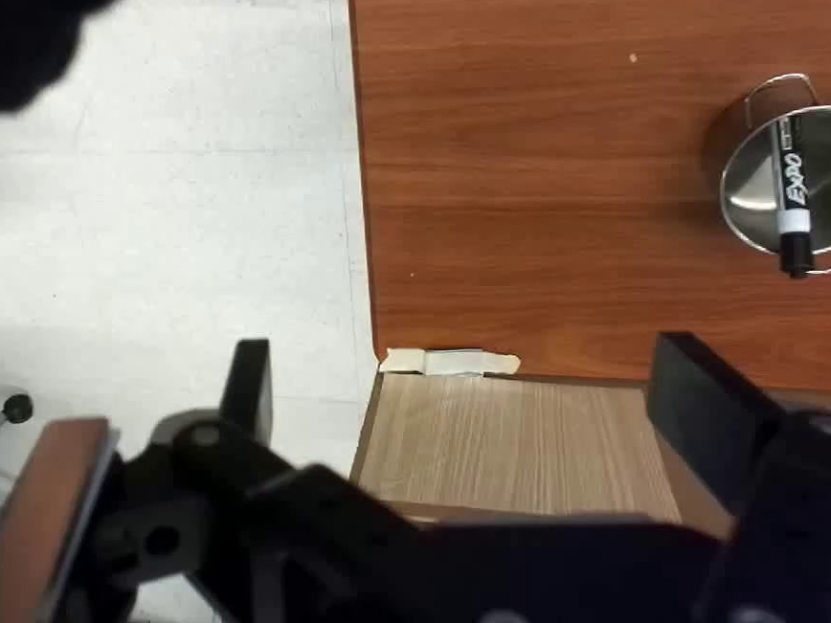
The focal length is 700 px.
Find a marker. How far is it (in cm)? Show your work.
Position in the image: (786, 147)
Endpoints: (784, 118), (798, 278)
Span in the image = sqrt((798 - 784)**2 + (278 - 118)**2) = 161 px
True span ~ 10.5 cm
Depth = focal length * true span / span in the image = 700 * 10.5 / 161 = 45.7 cm
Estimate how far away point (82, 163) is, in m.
1.54
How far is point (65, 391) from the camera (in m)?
1.89
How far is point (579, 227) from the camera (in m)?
0.55
